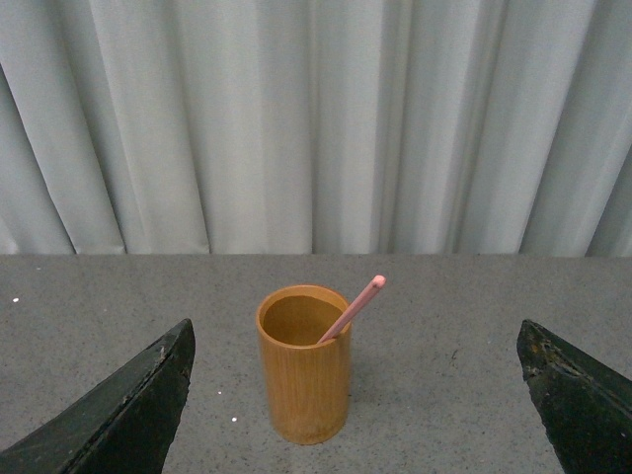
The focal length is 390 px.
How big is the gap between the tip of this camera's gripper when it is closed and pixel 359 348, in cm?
39.4

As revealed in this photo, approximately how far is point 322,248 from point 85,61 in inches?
17.70

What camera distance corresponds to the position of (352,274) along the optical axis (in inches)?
24.08

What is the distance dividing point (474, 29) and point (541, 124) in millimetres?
171

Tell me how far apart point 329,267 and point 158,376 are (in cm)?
55.0

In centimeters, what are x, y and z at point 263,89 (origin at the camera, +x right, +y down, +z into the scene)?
(-7.0, -20.0, 51.5)

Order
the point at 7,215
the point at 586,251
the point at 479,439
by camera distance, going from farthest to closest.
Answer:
the point at 586,251, the point at 7,215, the point at 479,439

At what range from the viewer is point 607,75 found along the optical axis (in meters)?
0.54

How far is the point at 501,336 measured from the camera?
49.5cm

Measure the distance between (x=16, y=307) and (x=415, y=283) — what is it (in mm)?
569

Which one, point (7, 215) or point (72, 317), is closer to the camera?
point (72, 317)

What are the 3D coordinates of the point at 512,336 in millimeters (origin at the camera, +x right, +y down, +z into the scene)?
(248, 120, 495)

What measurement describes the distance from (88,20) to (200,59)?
0.14 metres

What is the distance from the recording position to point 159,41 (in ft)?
1.63

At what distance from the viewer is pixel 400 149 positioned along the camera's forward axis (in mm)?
630

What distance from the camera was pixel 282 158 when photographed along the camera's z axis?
1.878ft

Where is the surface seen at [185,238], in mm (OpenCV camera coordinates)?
(-215, -5, 643)

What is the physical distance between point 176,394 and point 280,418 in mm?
305

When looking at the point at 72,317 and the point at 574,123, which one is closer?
the point at 72,317

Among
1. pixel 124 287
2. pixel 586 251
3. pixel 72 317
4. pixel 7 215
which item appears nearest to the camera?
pixel 72 317

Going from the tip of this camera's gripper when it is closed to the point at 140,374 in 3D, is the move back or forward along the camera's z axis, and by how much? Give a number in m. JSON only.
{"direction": "back", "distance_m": 0.024}

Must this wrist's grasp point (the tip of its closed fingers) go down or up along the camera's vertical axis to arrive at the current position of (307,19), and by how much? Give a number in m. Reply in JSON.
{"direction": "up", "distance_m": 0.312}

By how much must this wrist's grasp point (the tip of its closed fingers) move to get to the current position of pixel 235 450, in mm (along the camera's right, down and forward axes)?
(-84, 174, 265)

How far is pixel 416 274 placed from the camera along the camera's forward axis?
0.61 metres

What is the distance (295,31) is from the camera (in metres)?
0.50

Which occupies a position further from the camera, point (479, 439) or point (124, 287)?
point (124, 287)

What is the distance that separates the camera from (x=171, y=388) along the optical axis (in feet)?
0.28
